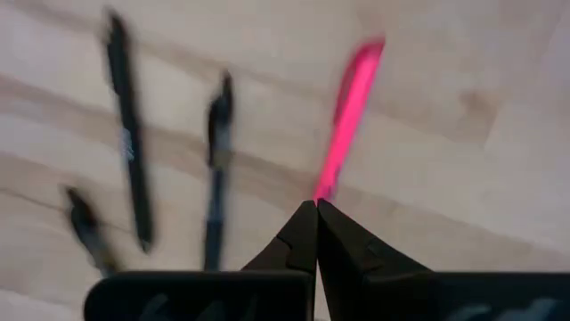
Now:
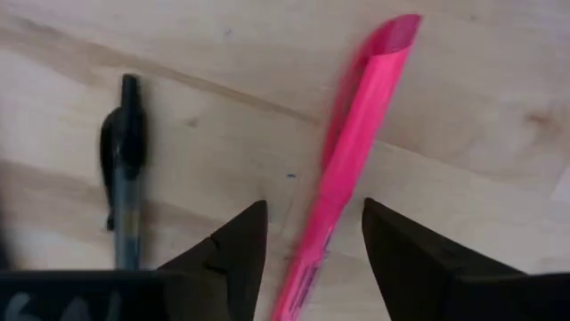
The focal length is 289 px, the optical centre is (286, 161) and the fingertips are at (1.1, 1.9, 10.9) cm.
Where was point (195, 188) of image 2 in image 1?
[260, 141]
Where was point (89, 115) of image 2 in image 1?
[201, 97]
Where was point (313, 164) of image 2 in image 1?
[328, 123]
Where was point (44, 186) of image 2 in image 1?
[171, 139]
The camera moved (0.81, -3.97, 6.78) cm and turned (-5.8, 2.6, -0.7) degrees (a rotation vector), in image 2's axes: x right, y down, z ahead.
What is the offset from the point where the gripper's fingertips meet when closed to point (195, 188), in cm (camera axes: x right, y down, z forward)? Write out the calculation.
Match in image 1: (260, 141)
Lens distortion: small
Corrected for the turn = (260, 141) rotated by (5.8, -2.6, 0.7) degrees = (247, 111)
Parallax in y = 111 − 188 = -77 px
Pixels from centre = 111 − 161 = -50 px
Depth = (focal length × move down − pixels from centre × move ahead) ÷ parallax = (289 × (-3.97) − (-50) × 6.78) ÷ (-77) = (-1147.33 − (-339)) ÷ (-77) = -808.33 ÷ (-77) = 10.5 cm
Right of the camera = (x − centre x) × depth ÷ focal length = (195 − 286) × 10.5 ÷ 289 = -3.3 cm
Down from the camera = (y − centre y) × depth ÷ focal length = (188 − 161) × 10.5 ÷ 289 = 1.0 cm
From the fingertips = (right, down, depth) − fingertips = (-3.3, 1.0, 10.5) − (1.1, 1.9, 10.9) = (-4.4, -0.9, -0.4) cm
Would the fingertips close on that exact spot? maybe
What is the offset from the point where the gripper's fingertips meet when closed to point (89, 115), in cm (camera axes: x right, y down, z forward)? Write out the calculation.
Match in image 1: (201, 97)
Lens distortion: small
Corrected for the turn = (201, 97) rotated by (5.8, -2.6, 0.7) degrees = (185, 63)
Parallax in x = 185 − 89 = 96 px
Pixels from centre = 185 − 286 = -101 px
Depth = (focal length × move right − pixels from centre × move ahead) ÷ parallax = (289 × 0.81 − (-101) × 6.78) ÷ 96 = (234.09 − (-684.78)) ÷ 96 = 918.87 ÷ 96 = 9.6 cm
Right of the camera = (x − centre x) × depth ÷ focal length = (89 − 286) × 9.6 ÷ 289 = -6.5 cm
Down from the camera = (y − centre y) × depth ÷ focal length = (115 − 161) × 9.6 ÷ 289 = -1.5 cm
From the fingertips = (right, down, depth) − fingertips = (-6.5, -1.5, 9.6) − (1.1, 1.9, 10.9) = (-7.6, -3.4, -1.3) cm
Would the fingertips close on that exact spot? no
